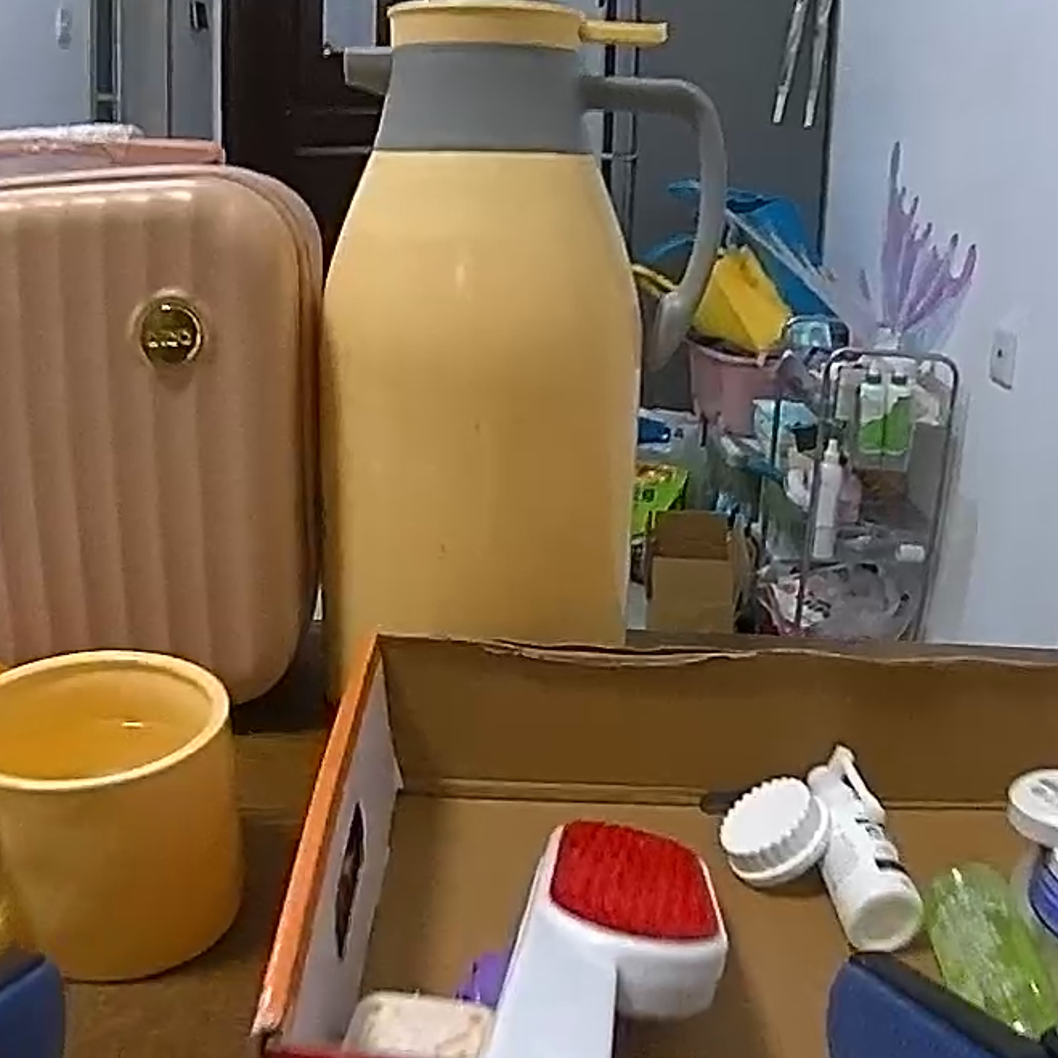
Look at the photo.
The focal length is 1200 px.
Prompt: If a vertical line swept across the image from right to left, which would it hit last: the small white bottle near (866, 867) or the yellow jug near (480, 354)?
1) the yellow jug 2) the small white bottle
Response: 1)

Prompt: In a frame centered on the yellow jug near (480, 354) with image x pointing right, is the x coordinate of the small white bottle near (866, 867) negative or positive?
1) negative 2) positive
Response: 2)

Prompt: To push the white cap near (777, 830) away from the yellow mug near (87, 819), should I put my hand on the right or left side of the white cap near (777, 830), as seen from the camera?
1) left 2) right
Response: 1)

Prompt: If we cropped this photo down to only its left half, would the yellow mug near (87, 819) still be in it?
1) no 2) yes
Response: 2)

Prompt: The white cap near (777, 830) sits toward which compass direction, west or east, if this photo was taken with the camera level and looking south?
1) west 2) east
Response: 1)

